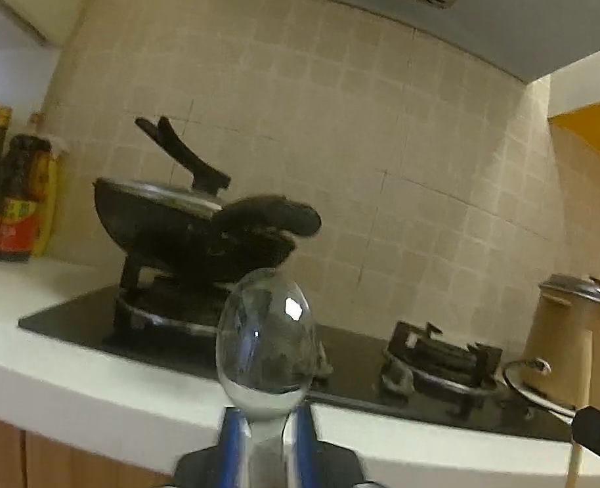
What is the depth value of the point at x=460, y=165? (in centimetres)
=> Estimated at 93.0 cm.
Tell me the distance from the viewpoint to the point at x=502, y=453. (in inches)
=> Approximately 13.2 in.
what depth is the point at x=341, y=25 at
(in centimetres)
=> 89.2 cm, roughly.
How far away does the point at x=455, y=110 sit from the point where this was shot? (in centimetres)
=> I'd say 92.8 cm.
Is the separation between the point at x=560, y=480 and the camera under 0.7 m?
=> Yep.
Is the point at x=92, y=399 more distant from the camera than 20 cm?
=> Yep.
